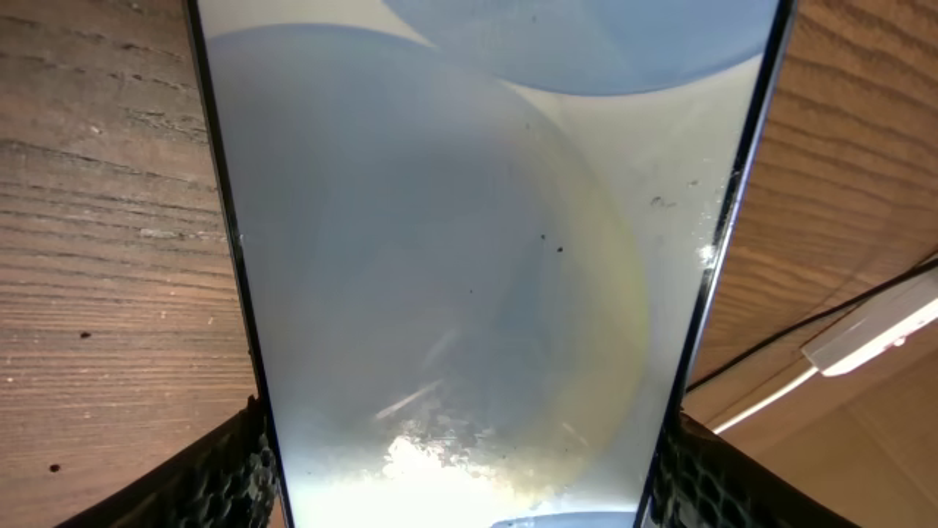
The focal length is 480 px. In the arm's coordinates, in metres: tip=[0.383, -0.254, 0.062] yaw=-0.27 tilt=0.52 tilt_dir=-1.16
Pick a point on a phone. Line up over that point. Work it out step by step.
Phone: pixel (484, 153)
Where the gripper would land: (465, 433)
Offset right in the picture ≈ 0.009 m
Offset up in the picture ≈ 0.053 m
Picture right, in the arm's axes = (cos(yaw), sin(yaw)) = (cos(-0.27), sin(-0.27)) = (0.964, -0.267)
Picture up, in the arm's axes = (-sin(yaw), cos(yaw)) = (0.267, 0.964)
Move = offset right × picture right + offset up × picture up = 0.009 × (0.964, -0.267) + 0.053 × (0.267, 0.964) = (0.023, 0.049) m
Target = tip + move = (0.383, -0.254) + (0.023, 0.049) = (0.406, -0.205) m
Distance to move = √(0.023² + 0.049²) = 0.054 m
Lined up already (within 0.02 m)? 0.054 ≥ 0.02, so no
